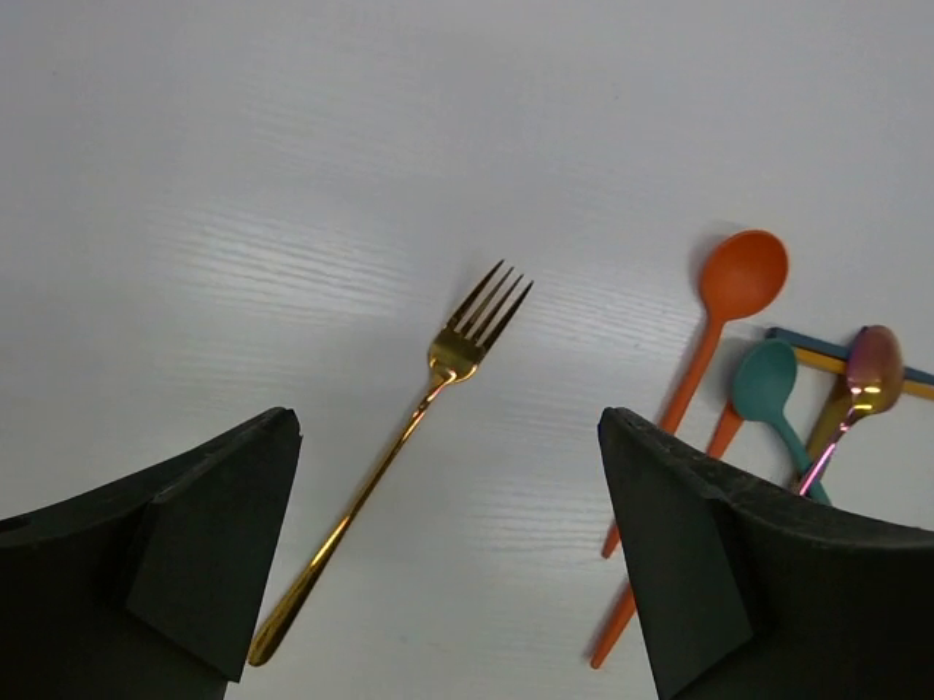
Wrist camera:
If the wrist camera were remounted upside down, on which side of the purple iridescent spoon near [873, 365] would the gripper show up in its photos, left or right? right
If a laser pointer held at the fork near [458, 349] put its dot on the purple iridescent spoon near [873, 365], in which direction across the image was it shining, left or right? right
